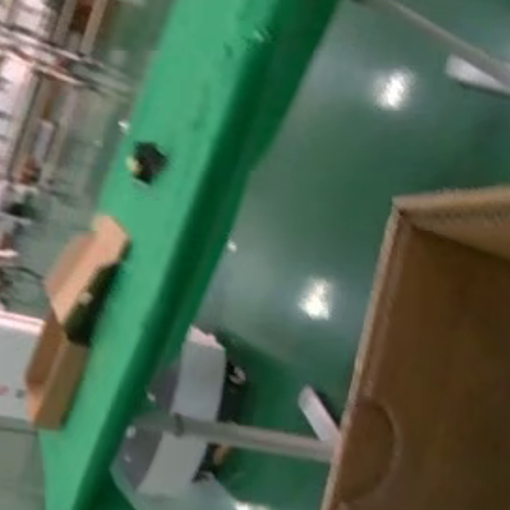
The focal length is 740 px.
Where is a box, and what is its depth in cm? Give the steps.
Location: (77, 280)
Edges: (31, 421), (103, 216)
Apparent size = √((103 − 31)² + (421 − 216)²) = 217 px
True size ≈ 42.6 cm
Depth = focal length × true size / apparent size = 740 × 42.6 / 217 = 145.3 cm
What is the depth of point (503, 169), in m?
1.641
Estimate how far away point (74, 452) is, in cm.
129.7
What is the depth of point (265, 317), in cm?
236.3
